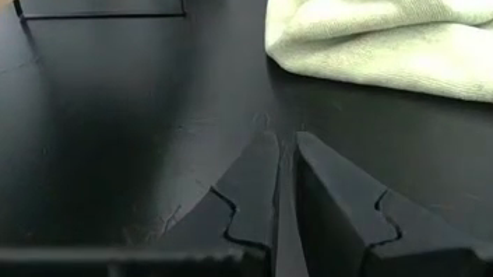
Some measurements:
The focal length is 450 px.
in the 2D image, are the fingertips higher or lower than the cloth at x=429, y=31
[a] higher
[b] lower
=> [b] lower
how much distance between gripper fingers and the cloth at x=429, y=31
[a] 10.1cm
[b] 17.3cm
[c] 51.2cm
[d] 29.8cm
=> [d] 29.8cm
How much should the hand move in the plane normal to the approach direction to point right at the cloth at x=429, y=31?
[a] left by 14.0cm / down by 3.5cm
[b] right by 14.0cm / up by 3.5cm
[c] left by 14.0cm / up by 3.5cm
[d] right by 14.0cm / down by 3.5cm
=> [d] right by 14.0cm / down by 3.5cm
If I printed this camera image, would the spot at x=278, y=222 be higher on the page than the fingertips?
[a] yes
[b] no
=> [b] no
